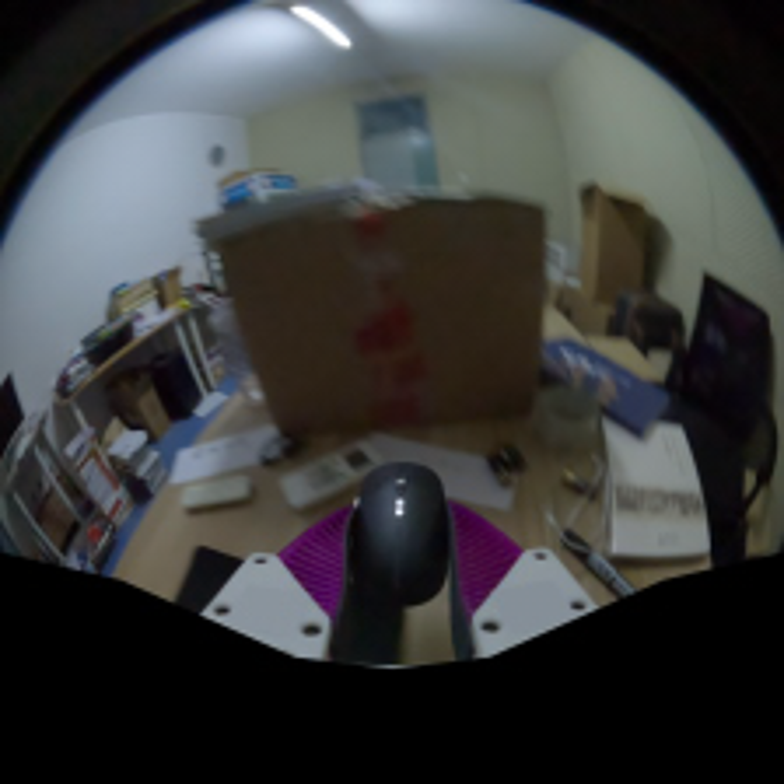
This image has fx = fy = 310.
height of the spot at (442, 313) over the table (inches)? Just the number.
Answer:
6.8
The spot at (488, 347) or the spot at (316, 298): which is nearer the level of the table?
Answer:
spot at (488, 347)
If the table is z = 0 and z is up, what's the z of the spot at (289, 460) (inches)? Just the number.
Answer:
0.0
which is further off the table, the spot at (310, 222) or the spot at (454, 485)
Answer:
spot at (310, 222)
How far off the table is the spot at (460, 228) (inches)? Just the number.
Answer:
10.8
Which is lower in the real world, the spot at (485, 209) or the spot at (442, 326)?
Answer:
spot at (442, 326)
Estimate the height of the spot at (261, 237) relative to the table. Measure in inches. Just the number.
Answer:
11.8
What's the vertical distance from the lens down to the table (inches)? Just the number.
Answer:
11.5
